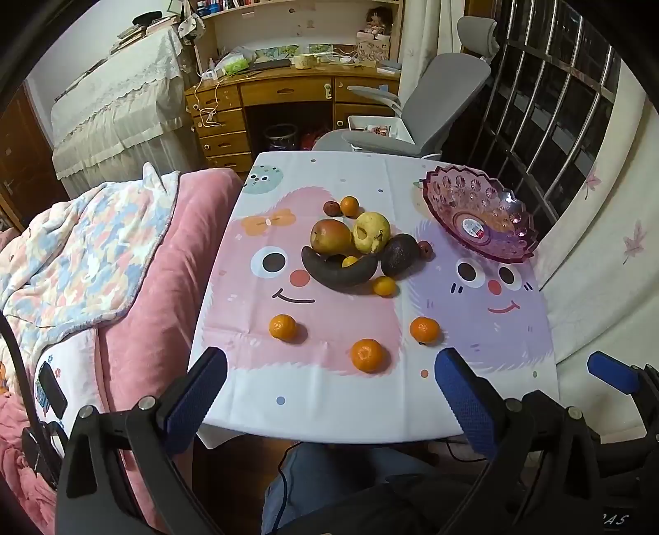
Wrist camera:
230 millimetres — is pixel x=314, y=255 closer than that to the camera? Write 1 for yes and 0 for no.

0

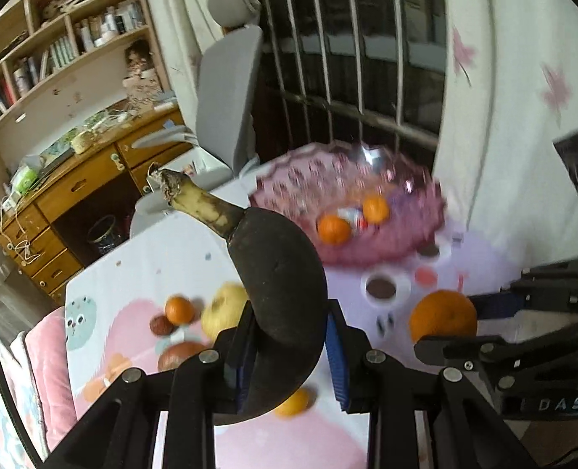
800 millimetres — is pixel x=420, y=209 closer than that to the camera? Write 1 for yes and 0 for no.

1

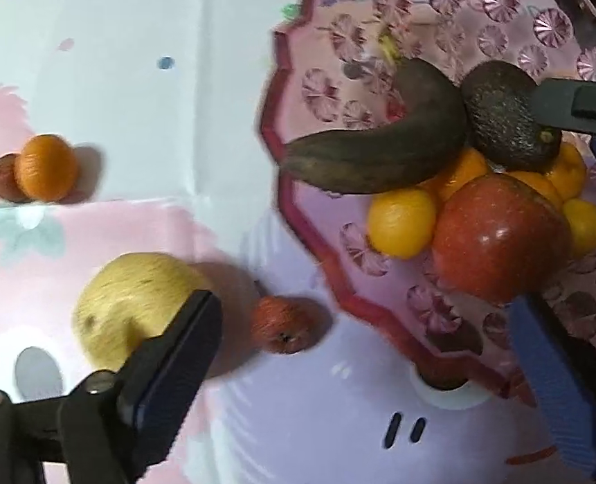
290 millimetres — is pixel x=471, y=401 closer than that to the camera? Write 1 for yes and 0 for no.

1

